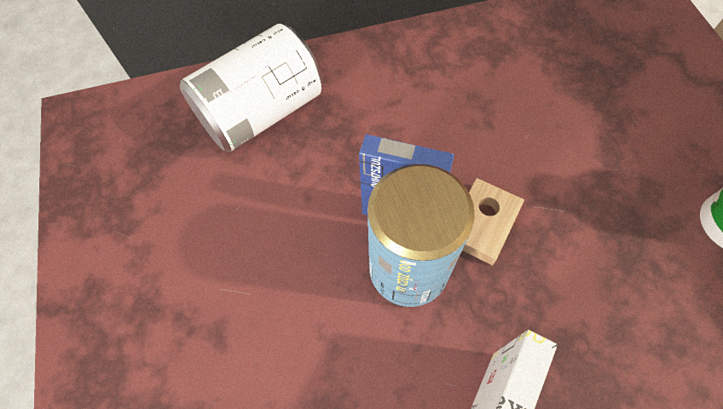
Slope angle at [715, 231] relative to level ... 90 degrees
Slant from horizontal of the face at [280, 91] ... 62 degrees
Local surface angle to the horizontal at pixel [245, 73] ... 18 degrees
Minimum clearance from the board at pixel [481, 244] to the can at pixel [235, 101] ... 0.164 metres
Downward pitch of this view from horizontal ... 64 degrees
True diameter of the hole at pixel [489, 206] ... 0.018 metres
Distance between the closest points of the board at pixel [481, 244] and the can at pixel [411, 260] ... 0.007 metres
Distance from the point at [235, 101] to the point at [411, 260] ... 0.216 metres
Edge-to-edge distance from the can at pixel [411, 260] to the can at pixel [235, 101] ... 0.144 metres
